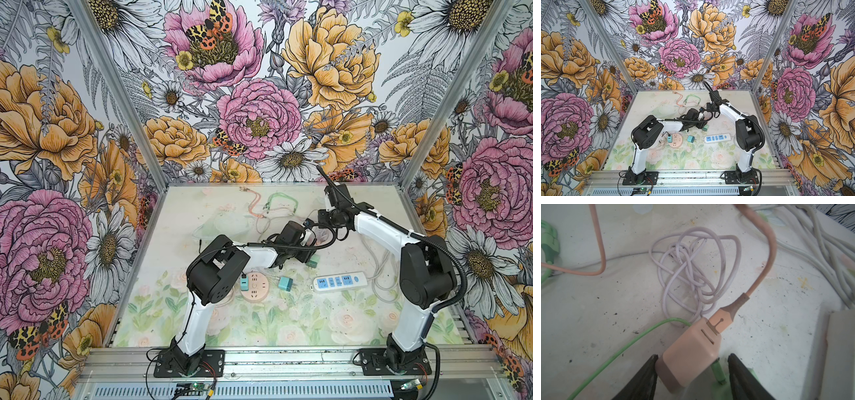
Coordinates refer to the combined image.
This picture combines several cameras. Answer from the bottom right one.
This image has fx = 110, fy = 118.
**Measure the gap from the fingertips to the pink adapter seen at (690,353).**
1.2 inches from the fingertips.

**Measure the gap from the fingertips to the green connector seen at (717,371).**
1.0 inches from the fingertips.

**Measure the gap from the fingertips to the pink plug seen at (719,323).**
1.7 inches from the fingertips.

